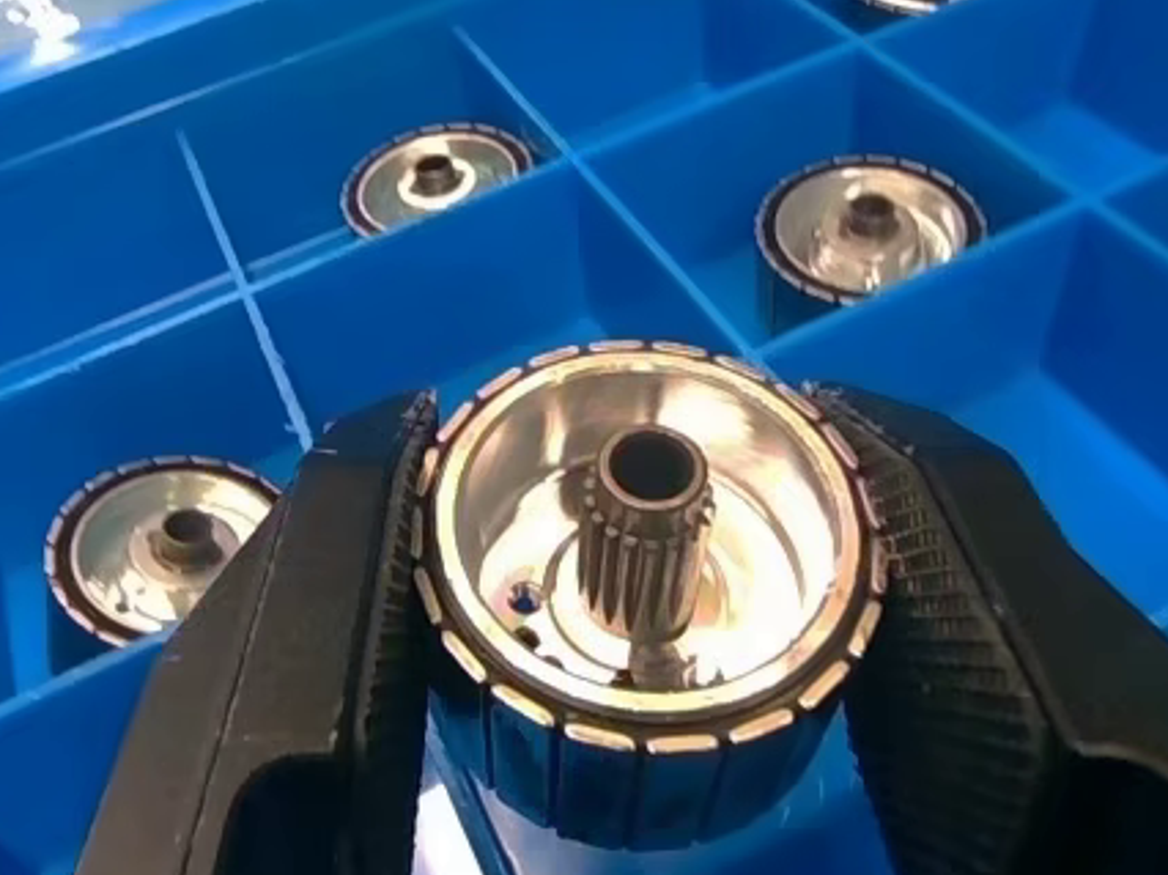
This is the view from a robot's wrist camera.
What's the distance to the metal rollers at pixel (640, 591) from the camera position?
7.8 centimetres
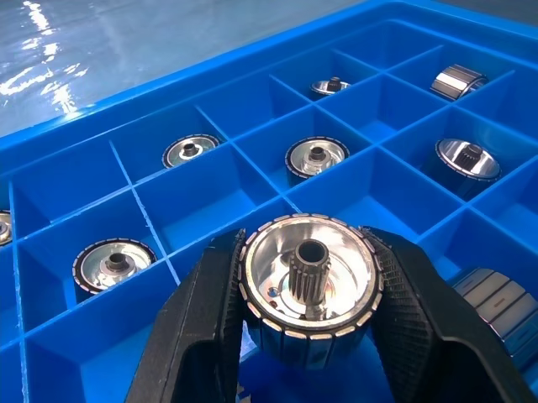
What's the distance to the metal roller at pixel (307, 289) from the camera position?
7.4 centimetres
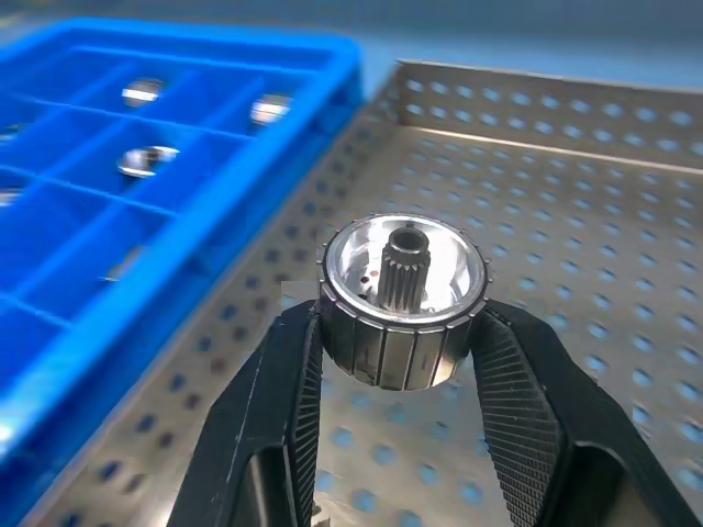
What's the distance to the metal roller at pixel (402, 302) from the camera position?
8.6 centimetres
